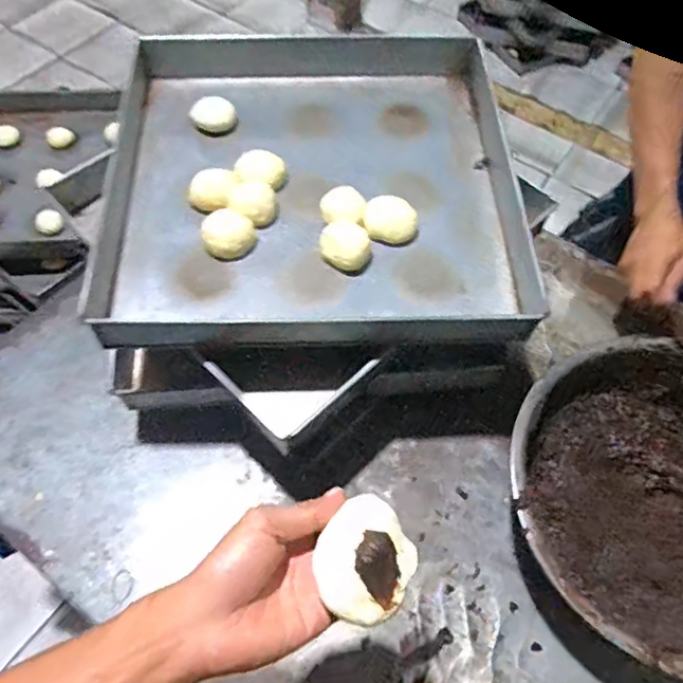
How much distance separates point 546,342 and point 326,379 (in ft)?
1.20

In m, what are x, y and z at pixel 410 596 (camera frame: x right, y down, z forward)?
(0.078, 0.289, 0.676)

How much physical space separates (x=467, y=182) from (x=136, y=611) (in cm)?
60.1

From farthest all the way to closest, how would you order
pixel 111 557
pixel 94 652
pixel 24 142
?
pixel 24 142 > pixel 111 557 > pixel 94 652

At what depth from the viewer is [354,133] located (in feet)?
2.57

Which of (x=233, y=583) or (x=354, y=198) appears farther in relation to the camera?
(x=354, y=198)

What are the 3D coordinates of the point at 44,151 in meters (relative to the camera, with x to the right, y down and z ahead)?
(-0.675, -0.432, 1.360)

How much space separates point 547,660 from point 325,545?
0.41 m

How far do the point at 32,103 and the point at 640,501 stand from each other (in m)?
1.42

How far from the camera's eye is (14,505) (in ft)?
2.31

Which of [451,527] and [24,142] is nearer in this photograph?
[451,527]

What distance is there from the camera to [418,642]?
65.5 centimetres

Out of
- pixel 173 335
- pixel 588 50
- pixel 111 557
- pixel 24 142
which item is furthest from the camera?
pixel 588 50

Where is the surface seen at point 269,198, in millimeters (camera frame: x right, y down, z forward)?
(-84, -167, 695)

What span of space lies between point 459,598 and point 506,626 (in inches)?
2.27

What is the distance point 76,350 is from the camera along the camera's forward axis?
0.79 m

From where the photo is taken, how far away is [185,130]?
75.5 centimetres

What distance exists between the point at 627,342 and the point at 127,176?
2.067 feet

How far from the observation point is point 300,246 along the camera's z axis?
0.71m

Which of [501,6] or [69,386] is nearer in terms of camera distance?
[69,386]

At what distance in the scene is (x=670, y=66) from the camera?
718 millimetres

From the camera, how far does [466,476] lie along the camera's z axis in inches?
29.24

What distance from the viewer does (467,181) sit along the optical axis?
2.454 ft
